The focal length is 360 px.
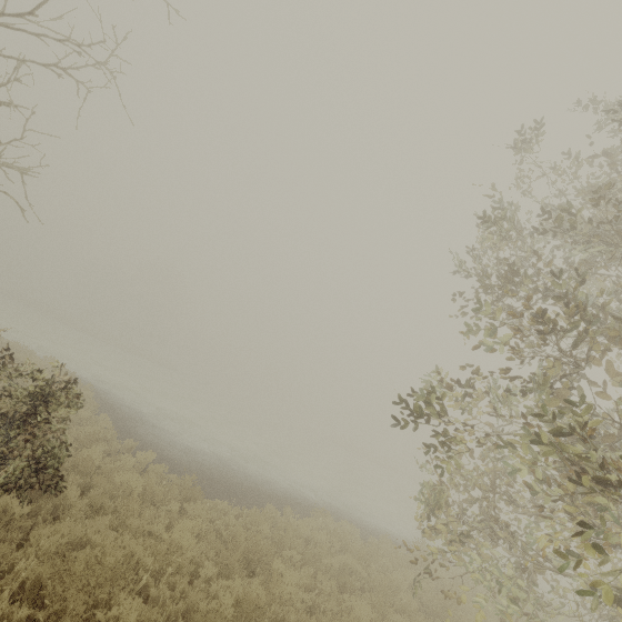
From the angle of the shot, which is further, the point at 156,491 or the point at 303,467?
the point at 303,467

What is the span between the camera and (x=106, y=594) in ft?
15.7

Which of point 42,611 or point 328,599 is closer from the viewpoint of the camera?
point 42,611

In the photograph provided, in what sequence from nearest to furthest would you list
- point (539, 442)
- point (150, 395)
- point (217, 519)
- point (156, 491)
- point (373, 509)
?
point (539, 442) < point (156, 491) < point (217, 519) < point (373, 509) < point (150, 395)

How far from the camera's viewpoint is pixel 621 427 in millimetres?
4662

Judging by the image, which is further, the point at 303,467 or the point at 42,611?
the point at 303,467

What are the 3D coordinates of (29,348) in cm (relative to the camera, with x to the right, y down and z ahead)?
(-1742, 230, 2113)

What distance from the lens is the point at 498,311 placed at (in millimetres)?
4997

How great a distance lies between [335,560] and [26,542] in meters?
6.91

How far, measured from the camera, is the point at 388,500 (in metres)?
28.3

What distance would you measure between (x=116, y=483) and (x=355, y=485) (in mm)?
23787

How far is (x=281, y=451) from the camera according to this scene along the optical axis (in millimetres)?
28043

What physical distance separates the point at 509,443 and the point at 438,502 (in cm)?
385

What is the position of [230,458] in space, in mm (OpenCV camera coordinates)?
(-3979, 7184, 17281)

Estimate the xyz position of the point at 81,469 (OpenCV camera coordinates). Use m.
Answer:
(-5.04, 3.47, 7.60)

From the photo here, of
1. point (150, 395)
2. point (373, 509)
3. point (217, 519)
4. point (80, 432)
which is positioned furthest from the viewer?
point (150, 395)

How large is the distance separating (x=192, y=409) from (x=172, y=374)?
2237cm

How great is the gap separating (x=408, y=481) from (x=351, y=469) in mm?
18152
